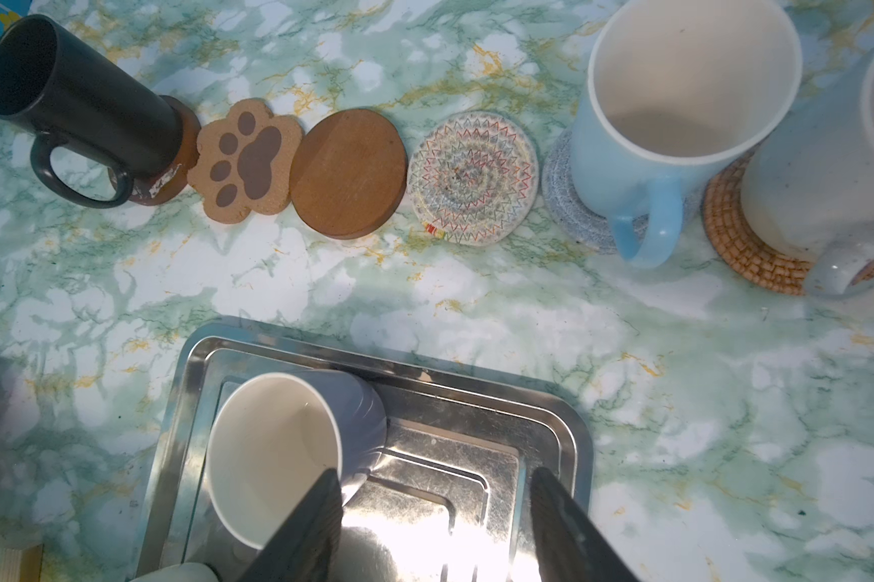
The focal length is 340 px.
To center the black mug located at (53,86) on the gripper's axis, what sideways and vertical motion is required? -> left 0.275 m and up 0.105 m
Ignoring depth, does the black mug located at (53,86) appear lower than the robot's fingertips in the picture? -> nope
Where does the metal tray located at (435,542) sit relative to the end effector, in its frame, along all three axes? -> right 0.006 m, down 0.170 m and forward 0.081 m
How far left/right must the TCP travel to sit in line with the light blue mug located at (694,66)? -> right 0.143 m
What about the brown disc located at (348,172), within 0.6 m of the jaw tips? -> yep
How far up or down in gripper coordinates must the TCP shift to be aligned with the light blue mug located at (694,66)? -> up 0.110 m
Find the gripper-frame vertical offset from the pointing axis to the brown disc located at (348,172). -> up 0.046 m
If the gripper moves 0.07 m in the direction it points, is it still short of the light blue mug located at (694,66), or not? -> yep
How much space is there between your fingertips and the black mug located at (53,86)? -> approx. 0.367 m
